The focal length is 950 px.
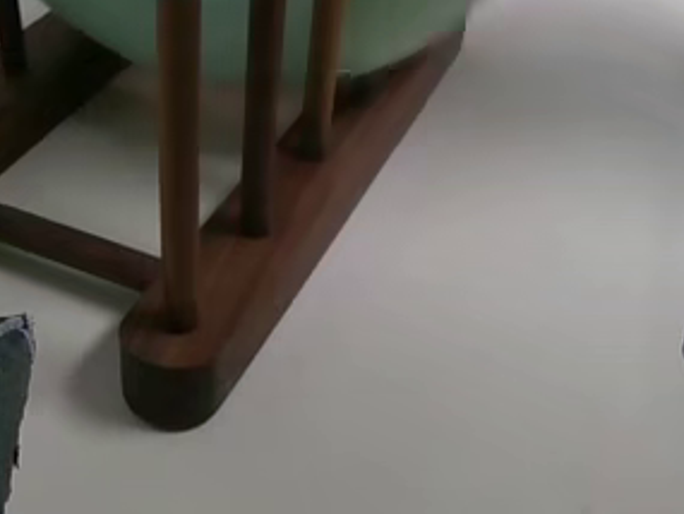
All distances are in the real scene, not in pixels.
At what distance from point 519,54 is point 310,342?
17.4 cm

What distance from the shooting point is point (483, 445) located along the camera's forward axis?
21.0 cm

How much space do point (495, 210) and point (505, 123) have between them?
4.9cm

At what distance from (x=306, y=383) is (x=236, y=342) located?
21 millimetres

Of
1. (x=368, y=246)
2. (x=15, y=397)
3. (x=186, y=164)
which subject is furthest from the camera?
(x=368, y=246)

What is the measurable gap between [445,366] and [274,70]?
0.080 m

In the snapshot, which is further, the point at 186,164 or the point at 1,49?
the point at 1,49

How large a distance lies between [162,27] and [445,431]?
0.107 meters

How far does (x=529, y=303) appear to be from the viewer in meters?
0.249

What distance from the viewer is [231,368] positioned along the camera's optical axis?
208 millimetres

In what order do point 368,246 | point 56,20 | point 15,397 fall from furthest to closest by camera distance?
point 56,20 > point 368,246 > point 15,397

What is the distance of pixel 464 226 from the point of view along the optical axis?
271 millimetres

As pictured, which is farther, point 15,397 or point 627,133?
point 627,133

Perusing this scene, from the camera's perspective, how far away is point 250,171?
0.219 m

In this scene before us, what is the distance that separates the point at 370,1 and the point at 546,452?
115mm

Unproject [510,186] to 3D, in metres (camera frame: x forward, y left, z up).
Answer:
(0.290, -0.050, 0.021)

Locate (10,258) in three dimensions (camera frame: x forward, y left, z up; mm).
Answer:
(240, 85, 0)

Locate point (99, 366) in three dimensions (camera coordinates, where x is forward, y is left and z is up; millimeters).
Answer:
(215, 56, -25)

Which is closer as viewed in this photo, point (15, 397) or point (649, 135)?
point (15, 397)

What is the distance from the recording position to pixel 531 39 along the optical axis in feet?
1.203

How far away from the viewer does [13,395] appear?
0.094m

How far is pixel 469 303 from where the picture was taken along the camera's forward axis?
0.247m

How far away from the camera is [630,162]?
12.10 inches
